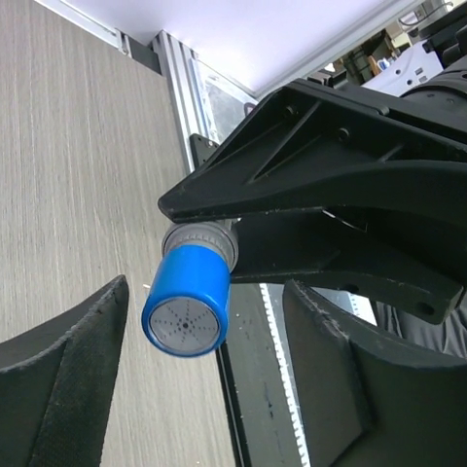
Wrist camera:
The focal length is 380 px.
Operator: Verify: width of the cylinder at (187, 306) > 4.1 cm? Return a boolean.
Robot: False
